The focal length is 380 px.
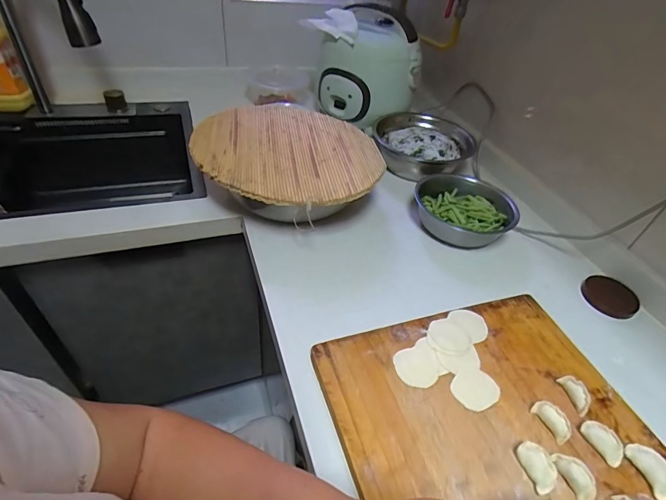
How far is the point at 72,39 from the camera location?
657 millimetres

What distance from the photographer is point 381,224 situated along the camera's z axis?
2.266ft

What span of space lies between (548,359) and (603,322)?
179 millimetres

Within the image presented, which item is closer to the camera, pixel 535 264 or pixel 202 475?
pixel 202 475

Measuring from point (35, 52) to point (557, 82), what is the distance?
1.289m

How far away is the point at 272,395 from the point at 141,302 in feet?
2.083

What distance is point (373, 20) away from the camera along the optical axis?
93.7 centimetres

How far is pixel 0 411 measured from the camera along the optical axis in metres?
0.221

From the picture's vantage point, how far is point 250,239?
2.112 ft

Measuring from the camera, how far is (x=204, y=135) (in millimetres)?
682

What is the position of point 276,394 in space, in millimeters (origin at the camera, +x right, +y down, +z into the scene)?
(-190, 485, 1261)

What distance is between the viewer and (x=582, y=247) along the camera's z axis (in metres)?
0.686

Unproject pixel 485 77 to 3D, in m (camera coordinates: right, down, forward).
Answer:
(0.407, -0.461, 1.004)

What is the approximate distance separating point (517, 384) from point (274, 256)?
407 mm

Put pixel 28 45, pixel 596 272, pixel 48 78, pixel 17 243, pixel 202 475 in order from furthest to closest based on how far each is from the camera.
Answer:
pixel 48 78, pixel 28 45, pixel 596 272, pixel 17 243, pixel 202 475

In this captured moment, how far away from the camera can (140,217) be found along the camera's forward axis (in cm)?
64.7

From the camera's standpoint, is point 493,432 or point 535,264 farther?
point 535,264

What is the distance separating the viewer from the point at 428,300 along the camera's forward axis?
2.135 ft

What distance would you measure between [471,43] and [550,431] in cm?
86.6

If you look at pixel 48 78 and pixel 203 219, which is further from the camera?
pixel 48 78

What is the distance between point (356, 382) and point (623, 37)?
1.181 m

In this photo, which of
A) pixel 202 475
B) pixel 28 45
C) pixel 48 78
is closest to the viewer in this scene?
pixel 202 475

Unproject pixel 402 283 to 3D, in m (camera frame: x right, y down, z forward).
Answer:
(0.122, 0.059, 0.661)
